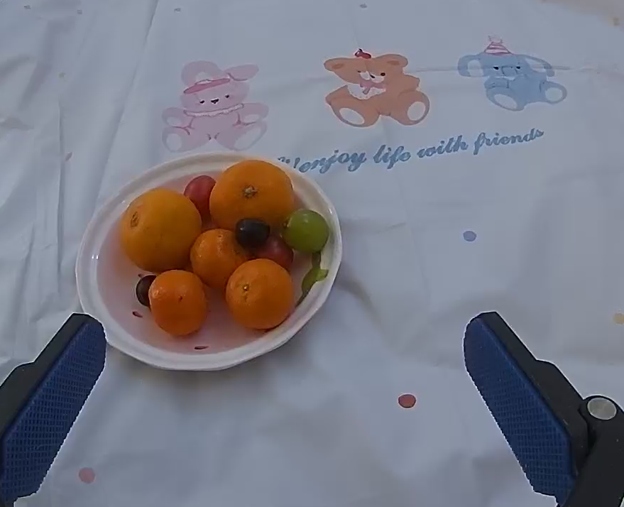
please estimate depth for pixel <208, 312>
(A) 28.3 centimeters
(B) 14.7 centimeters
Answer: (A)
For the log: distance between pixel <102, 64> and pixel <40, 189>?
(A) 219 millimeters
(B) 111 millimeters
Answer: (A)
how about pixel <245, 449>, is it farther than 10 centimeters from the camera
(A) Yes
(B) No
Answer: (A)
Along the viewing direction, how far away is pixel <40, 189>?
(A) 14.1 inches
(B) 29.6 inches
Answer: (A)
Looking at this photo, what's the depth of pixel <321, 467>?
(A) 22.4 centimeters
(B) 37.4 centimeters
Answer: (A)
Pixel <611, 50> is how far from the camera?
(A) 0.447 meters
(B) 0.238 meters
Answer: (A)
